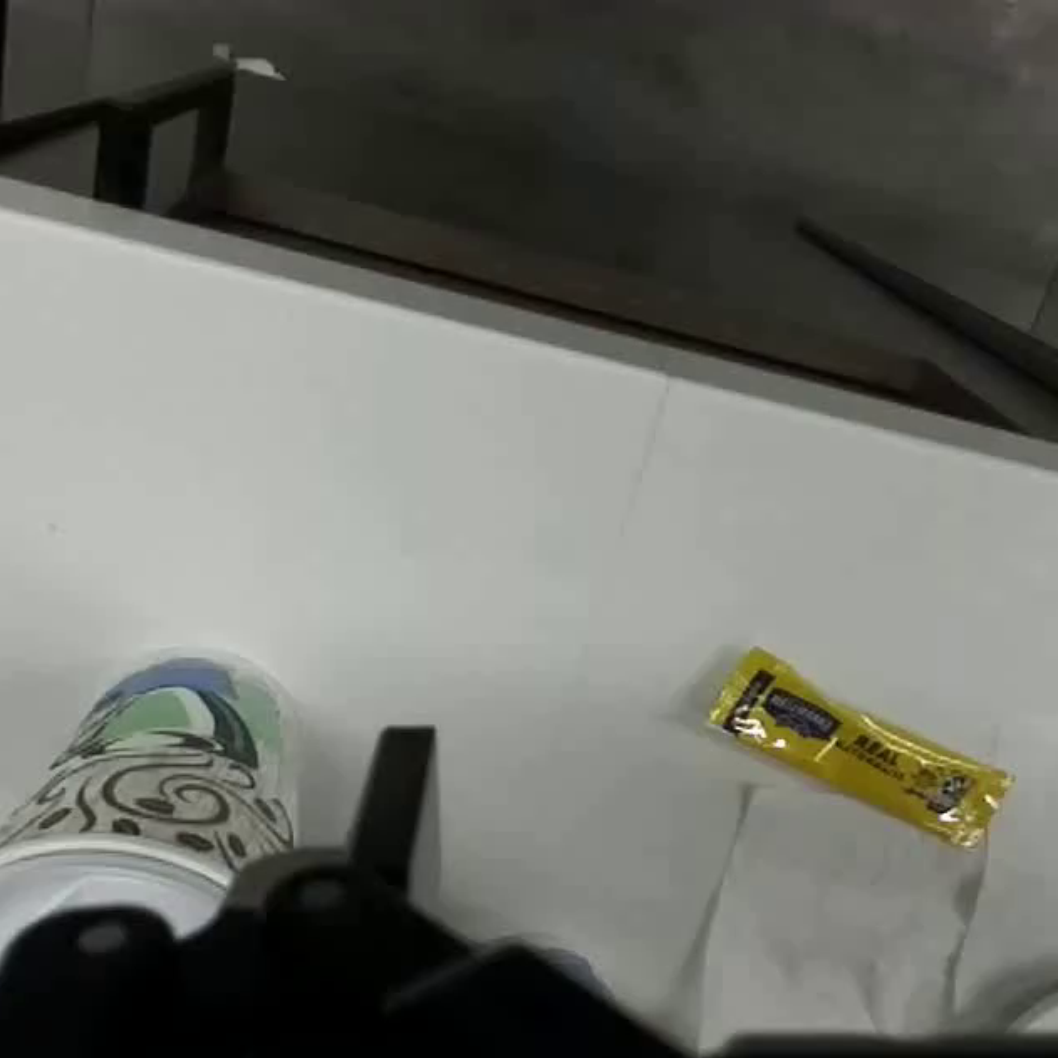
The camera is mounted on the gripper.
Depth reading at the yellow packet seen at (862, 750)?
approx. 0.387 m
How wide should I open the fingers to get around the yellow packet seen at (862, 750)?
approx. 0.027 m
